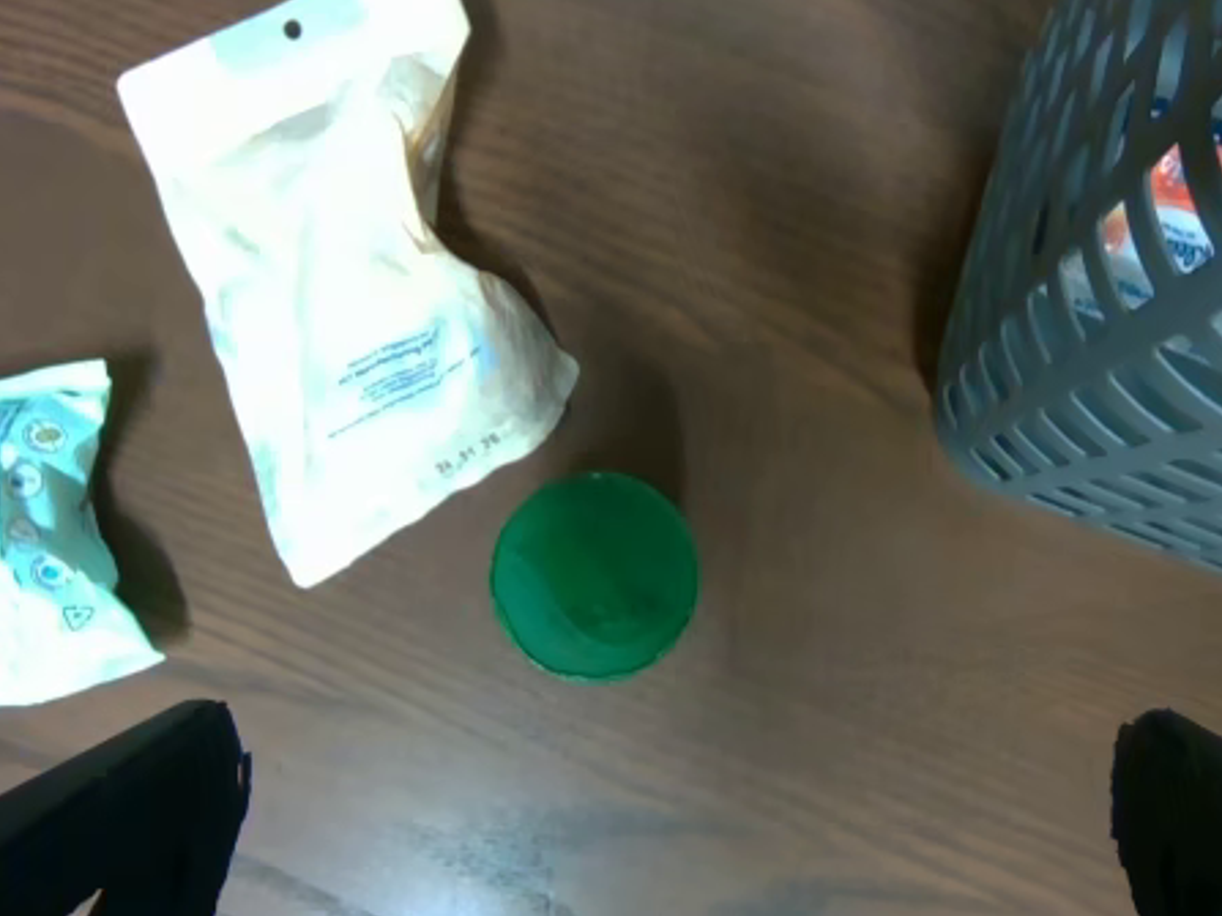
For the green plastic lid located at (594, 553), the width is 2.5 inches.
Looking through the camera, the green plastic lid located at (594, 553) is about 10.9 inches away.
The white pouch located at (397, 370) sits 12.9 inches from the camera.
